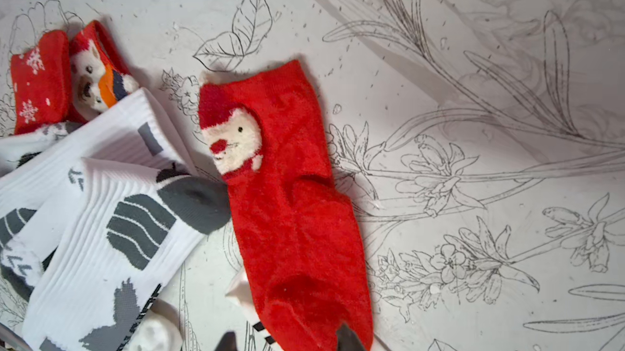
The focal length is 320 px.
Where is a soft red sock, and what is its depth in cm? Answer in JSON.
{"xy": [41, 77], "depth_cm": 25.6}
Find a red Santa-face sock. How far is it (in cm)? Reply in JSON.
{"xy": [296, 231], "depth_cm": 21.2}
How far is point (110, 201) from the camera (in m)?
0.23
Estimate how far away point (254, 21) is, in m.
0.22
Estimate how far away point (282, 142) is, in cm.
21.7
